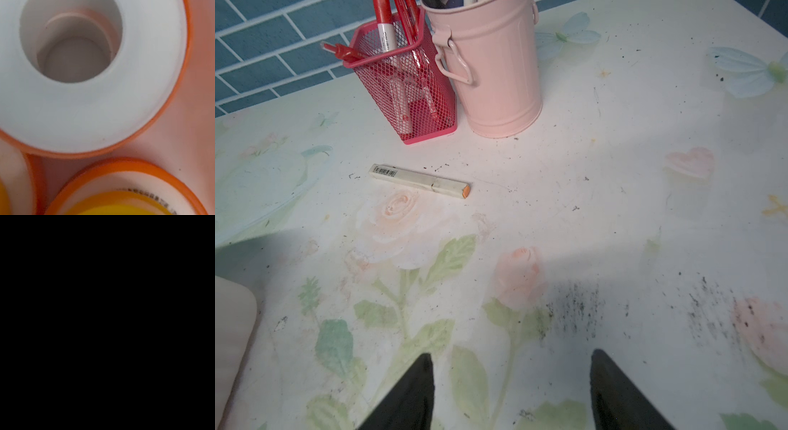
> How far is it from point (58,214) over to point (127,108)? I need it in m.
0.044 metres.
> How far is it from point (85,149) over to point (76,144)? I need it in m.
0.003 metres.
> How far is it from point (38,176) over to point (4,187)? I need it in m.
0.014 metres.
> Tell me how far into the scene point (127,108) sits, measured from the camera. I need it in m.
0.083 metres.
